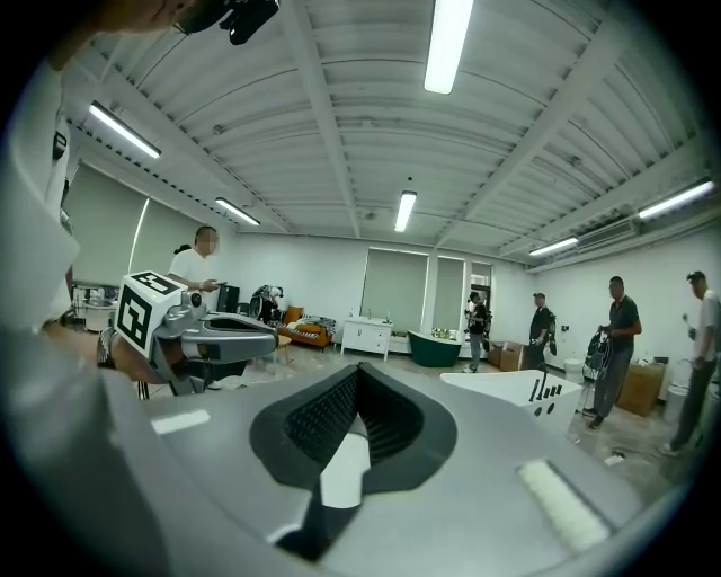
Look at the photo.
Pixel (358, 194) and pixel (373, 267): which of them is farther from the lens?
Pixel (373, 267)

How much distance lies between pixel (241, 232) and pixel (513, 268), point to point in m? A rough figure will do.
8.1 m

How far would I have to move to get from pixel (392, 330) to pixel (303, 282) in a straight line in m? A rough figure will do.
2.6 m

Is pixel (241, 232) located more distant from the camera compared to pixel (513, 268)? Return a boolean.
True

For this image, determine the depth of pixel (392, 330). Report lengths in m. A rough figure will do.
4.1 m

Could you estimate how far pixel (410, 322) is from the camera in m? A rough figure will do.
4.1 m

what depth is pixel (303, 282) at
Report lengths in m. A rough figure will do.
4.4 m

